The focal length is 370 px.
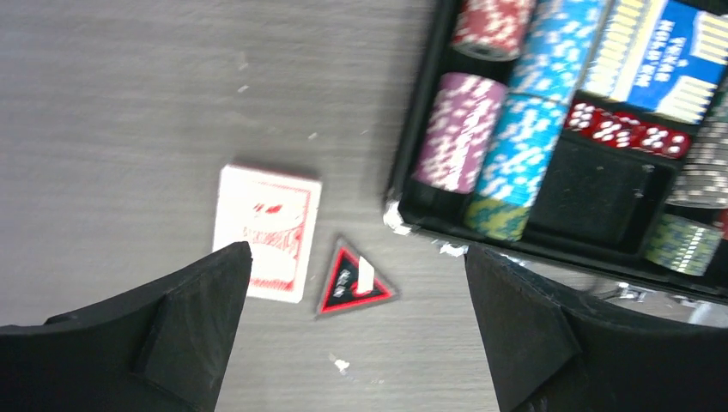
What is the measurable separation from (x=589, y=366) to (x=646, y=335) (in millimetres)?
17

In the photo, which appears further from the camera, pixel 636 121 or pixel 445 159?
pixel 636 121

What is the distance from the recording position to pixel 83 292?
27.6 cm

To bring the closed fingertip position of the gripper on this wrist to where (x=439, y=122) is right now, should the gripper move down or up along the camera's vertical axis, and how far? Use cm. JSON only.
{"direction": "up", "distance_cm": 7.0}

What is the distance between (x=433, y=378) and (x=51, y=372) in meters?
0.312

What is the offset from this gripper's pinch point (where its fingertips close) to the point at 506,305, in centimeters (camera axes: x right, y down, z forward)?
(4.6, 1.1, -3.9)

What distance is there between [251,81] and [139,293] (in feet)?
0.623

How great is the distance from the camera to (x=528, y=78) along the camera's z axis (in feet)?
0.731

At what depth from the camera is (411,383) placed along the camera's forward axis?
0.320 m

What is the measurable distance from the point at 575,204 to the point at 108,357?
0.989 ft

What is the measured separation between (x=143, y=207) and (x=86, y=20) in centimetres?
12.4

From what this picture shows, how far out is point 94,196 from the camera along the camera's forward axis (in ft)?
0.852

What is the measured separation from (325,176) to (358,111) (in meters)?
0.052

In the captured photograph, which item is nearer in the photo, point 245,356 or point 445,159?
point 445,159

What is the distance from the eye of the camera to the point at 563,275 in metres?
0.304

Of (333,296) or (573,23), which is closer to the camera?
(573,23)

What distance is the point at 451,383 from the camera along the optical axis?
32.3 cm

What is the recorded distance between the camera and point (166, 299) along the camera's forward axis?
88 millimetres

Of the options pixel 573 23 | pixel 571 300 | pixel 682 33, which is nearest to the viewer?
pixel 571 300

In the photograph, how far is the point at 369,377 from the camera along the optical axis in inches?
12.40

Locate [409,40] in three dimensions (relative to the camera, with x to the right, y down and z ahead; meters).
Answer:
(0.031, -0.113, 0.251)

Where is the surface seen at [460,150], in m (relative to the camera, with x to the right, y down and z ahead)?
(0.058, -0.034, 0.223)

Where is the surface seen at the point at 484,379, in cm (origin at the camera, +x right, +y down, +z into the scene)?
(10.6, 15.3, 32.5)

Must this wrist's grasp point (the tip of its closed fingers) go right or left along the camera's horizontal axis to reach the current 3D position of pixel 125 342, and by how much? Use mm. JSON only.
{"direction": "left", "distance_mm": 43}

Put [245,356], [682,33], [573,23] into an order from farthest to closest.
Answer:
[245,356]
[682,33]
[573,23]

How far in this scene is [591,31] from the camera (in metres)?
0.213

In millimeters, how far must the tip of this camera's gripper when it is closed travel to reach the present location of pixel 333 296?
146
